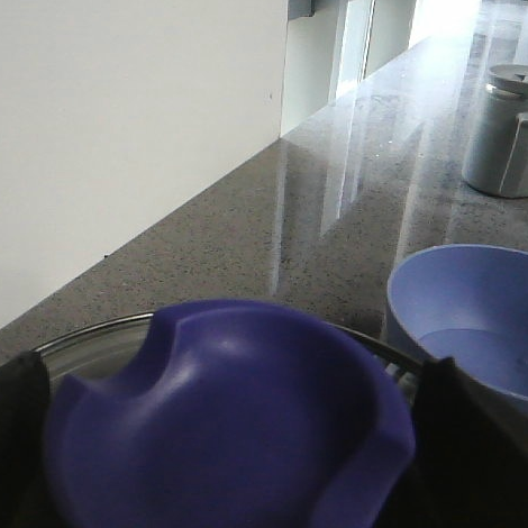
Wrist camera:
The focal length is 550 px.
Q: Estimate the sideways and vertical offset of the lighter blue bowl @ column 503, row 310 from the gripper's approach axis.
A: 0.194 m right / 0.116 m down
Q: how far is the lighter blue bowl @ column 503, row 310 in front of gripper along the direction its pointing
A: Approx. 0.253 m
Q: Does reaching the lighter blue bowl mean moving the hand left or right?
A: Right
